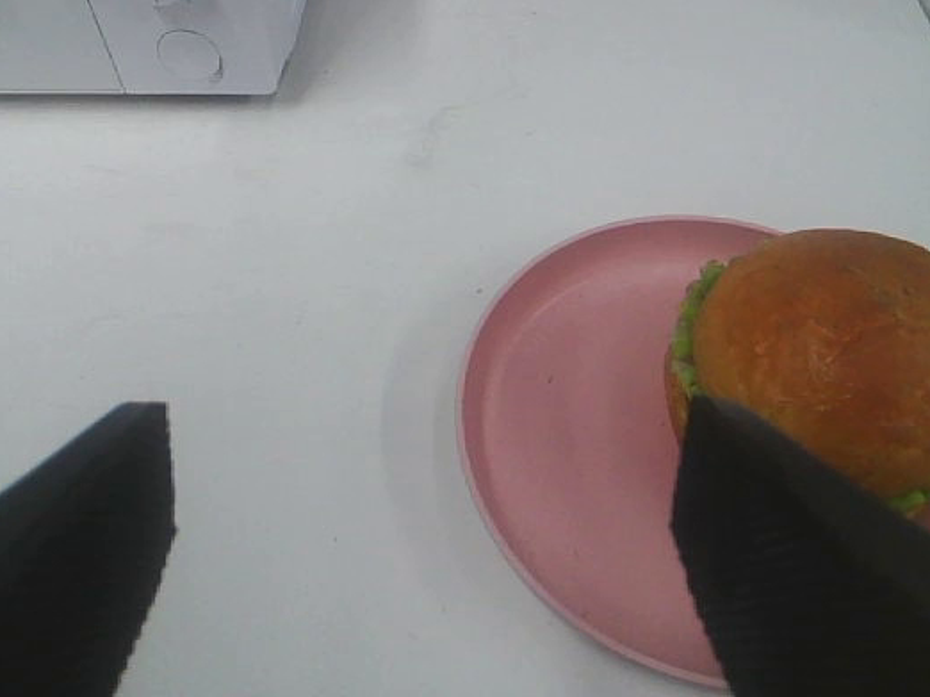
To grab the burger at pixel column 841, row 350, should the gripper head left or right in the camera's view?
Answer: Right.
If a plan requires the burger at pixel column 841, row 350 to be left of the gripper in the camera view, is that requirement met?
Answer: No.
